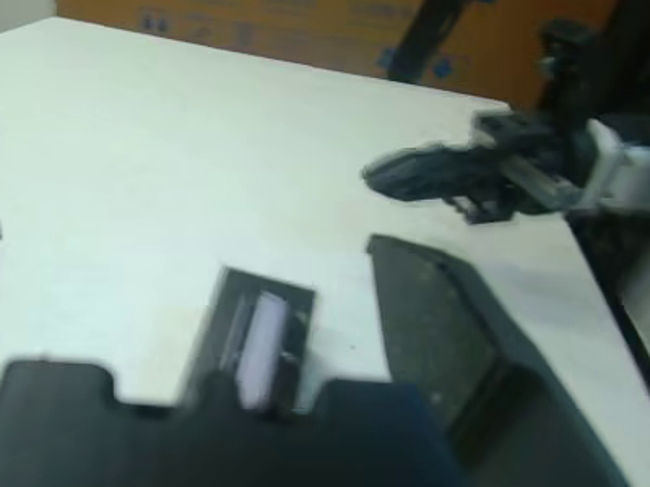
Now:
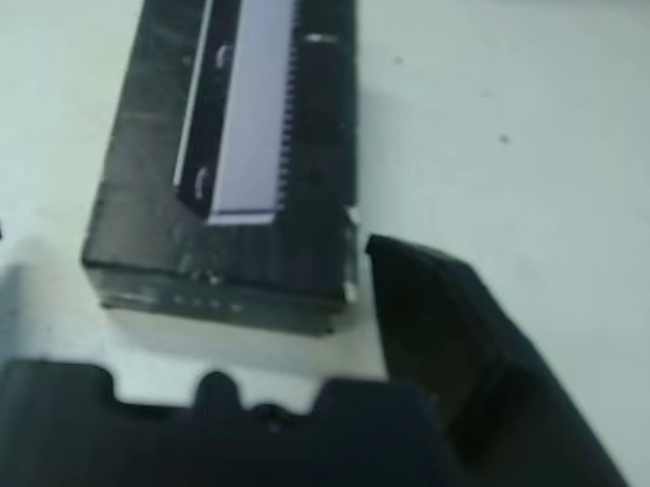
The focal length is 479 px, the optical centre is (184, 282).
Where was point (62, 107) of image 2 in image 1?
[149, 342]
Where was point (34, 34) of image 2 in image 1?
[139, 288]
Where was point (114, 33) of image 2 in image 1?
[186, 295]
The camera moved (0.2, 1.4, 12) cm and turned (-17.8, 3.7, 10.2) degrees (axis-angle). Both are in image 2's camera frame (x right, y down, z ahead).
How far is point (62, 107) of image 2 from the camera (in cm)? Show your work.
Match in image 1: (149, 342)
Lens distortion: small
With the camera's turn undone = (149, 342) rotated by (17.8, -3.7, -10.2) degrees = (115, 201)
Shift in y = 201 - 107 = 94 px
Pixels from centre = 201 - 282 = -81 px
Depth = (focal length * move down - pixels from centre * move ahead) / shift = (479 * 1.4 - (-81) * 12) / 94 = (670.6 - (-972)) / 94 = 1642.6 / 94 = 17.5 cm
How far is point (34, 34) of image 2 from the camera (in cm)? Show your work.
Match in image 1: (139, 288)
Lens distortion: small
With the camera's turn undone = (139, 288) rotated by (17.8, -3.7, -10.2) degrees = (93, 146)
Shift in y = 146 - 34 = 112 px
Pixels from centre = 146 - 282 = -136 px
Depth = (focal length * move down - pixels from centre * move ahead) / shift = (479 * 1.4 - (-136) * 12) / 112 = (670.6 - (-1632)) / 112 = 2302.6 / 112 = 20.6 cm
